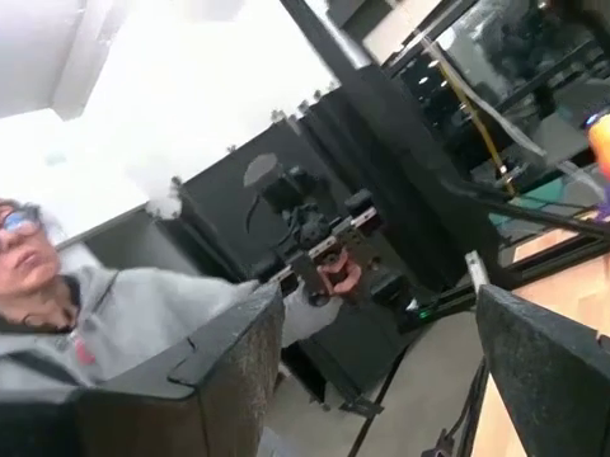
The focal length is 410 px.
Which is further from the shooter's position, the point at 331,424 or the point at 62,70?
the point at 62,70

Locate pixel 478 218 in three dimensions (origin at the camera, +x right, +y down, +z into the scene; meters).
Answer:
(0.328, -0.018, 0.750)

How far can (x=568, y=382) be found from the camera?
65 mm

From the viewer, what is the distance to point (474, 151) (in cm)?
340.5

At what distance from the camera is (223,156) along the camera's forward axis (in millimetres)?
2616

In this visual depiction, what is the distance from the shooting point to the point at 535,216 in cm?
69.1

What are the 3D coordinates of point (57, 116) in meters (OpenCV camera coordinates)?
(-1.750, -0.803, 3.119)

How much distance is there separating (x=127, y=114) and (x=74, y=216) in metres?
0.80

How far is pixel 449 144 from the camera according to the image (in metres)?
3.43

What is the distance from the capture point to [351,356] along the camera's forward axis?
264.2 cm

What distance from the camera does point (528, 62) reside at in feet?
10.33

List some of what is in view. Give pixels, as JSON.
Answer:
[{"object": "grey hoodie", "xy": [142, 315]}]

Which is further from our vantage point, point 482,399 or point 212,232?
point 212,232

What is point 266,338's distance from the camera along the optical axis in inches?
3.57

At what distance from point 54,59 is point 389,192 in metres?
2.35

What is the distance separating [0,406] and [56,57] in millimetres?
3365
